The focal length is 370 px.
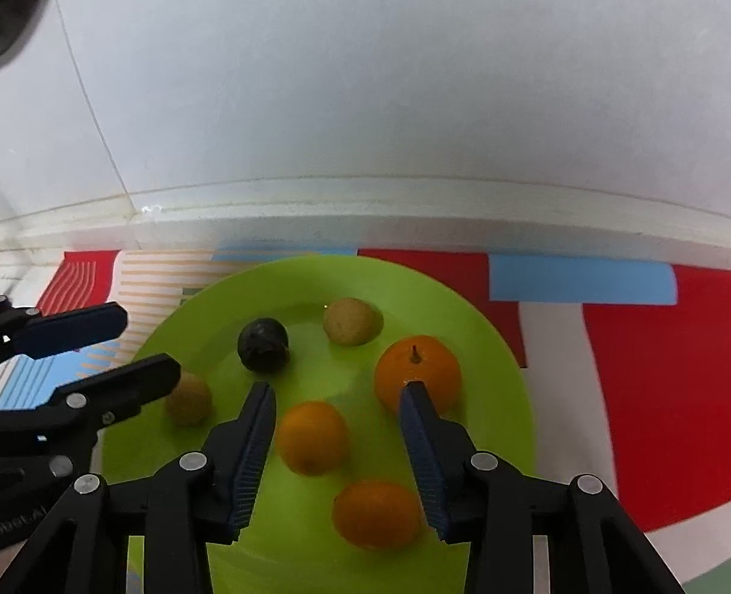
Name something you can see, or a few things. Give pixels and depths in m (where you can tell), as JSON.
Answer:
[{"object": "stemmed orange", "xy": [417, 373]}, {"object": "multicoloured patterned mat", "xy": [681, 378]}, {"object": "round orange", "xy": [312, 438], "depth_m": 0.140}]

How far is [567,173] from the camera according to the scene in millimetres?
202

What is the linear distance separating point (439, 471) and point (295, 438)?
0.082 meters

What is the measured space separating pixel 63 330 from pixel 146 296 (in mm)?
130

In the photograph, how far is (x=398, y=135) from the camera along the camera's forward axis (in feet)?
0.659

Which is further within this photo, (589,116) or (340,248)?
(340,248)

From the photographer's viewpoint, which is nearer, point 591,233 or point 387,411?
point 387,411

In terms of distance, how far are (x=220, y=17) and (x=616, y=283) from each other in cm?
29.9

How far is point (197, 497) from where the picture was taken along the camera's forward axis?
0.214 feet

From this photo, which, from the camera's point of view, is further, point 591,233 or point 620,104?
point 591,233

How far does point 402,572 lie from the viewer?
4.66 inches

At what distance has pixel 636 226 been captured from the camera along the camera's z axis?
0.205 metres

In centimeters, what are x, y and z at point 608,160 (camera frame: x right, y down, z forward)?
(15.7, -8.6, 18.8)

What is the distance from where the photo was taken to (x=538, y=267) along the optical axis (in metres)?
0.225

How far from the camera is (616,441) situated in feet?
0.510

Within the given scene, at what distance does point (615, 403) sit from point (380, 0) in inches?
9.81

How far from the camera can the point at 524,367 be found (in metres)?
0.194

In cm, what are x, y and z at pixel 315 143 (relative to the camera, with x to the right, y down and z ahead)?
(-2.9, -9.3, 21.0)
